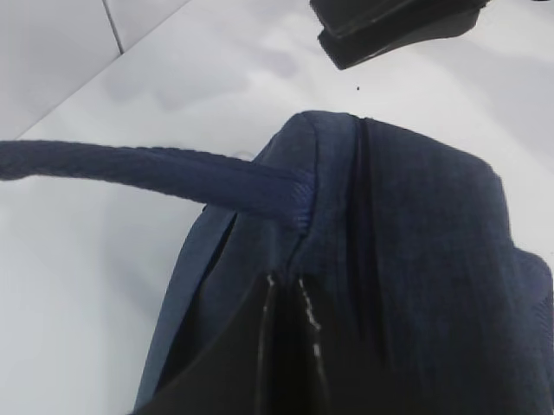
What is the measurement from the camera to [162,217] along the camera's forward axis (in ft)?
1.035

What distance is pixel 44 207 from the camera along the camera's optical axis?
0.312 metres

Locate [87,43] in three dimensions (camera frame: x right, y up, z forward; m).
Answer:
(-0.157, 0.125, 0.357)

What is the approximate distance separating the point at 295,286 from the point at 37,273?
9.48 inches

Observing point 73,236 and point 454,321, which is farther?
point 73,236

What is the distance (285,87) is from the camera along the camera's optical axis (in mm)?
392

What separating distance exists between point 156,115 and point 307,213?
269mm

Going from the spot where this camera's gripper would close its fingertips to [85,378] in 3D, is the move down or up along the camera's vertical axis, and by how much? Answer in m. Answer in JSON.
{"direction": "down", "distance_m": 0.080}

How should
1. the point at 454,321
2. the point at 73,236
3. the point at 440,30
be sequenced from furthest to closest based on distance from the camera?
the point at 73,236 → the point at 440,30 → the point at 454,321

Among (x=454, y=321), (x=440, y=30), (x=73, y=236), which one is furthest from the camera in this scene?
(x=73, y=236)

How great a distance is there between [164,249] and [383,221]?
208 millimetres

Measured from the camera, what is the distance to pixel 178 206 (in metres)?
0.322

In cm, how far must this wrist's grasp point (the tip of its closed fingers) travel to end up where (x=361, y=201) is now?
4.2

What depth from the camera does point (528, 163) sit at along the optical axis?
363 mm

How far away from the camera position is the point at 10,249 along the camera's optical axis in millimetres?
293

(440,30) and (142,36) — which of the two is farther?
(142,36)

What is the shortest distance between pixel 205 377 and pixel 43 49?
0.330m

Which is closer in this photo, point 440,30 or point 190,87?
point 440,30

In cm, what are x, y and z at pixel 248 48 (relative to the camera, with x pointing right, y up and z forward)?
(-2.7, 14.0, 41.2)

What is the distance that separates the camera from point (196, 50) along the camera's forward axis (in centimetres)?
40.5

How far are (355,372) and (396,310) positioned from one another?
43 mm

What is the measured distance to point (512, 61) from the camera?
42.0cm

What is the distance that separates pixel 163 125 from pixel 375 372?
1.049 ft

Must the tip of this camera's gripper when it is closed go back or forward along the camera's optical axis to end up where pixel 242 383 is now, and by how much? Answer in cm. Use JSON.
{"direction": "back", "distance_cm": 4.6}

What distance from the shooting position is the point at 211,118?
1.214 ft

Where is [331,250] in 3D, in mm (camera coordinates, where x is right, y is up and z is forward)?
(16, -17, 126)

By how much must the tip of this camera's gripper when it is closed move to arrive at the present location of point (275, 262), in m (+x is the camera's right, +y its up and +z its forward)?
(-0.003, 0.011, 0.006)
